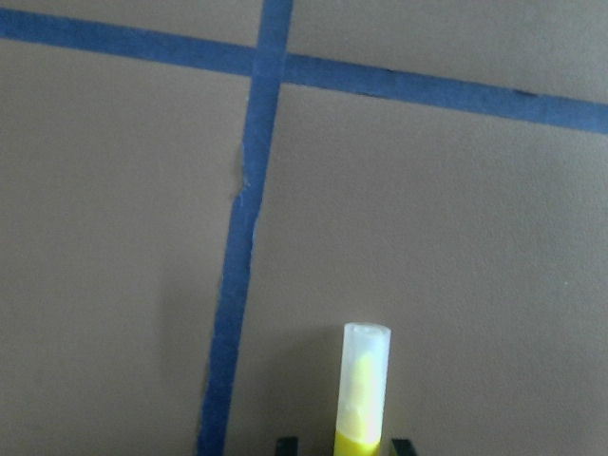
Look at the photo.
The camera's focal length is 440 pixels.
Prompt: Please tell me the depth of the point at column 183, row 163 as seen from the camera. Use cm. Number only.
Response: 15.3

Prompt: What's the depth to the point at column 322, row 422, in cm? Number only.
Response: 15.8

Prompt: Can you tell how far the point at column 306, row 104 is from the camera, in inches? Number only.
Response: 6.0

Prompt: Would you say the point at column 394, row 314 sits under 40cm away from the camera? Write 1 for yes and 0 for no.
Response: 1

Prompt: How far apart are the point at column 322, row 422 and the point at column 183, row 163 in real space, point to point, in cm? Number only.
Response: 10.4

